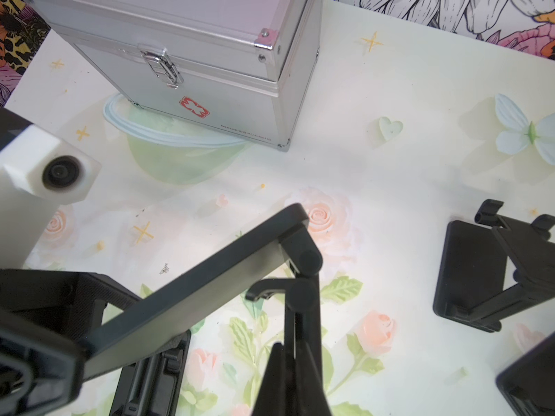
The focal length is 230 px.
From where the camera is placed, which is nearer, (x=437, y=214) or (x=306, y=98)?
(x=437, y=214)

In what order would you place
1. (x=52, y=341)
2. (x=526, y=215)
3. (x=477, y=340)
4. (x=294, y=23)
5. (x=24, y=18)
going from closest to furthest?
(x=52, y=341) < (x=294, y=23) < (x=477, y=340) < (x=526, y=215) < (x=24, y=18)

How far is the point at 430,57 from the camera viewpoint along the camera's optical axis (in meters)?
0.34

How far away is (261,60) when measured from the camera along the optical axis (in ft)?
0.64

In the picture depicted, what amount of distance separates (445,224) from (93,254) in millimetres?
479

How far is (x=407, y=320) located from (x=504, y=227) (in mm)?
142

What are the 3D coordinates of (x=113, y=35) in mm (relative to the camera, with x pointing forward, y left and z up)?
(228, 150, 147)

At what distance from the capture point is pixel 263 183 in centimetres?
32.9

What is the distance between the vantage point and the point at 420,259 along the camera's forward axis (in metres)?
0.29

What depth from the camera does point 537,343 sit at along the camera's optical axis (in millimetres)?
257

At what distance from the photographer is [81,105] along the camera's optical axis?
1.260 feet

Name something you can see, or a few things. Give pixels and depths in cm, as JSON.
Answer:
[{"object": "phone stand", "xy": [197, 285], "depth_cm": 8.7}]

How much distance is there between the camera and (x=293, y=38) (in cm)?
22.0

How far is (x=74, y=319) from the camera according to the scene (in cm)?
15.8

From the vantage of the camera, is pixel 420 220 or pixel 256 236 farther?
pixel 420 220

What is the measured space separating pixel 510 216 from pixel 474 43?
245 millimetres

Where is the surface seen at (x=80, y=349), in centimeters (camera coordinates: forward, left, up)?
(8.2, 6.7, -4.5)

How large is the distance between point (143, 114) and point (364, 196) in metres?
0.34
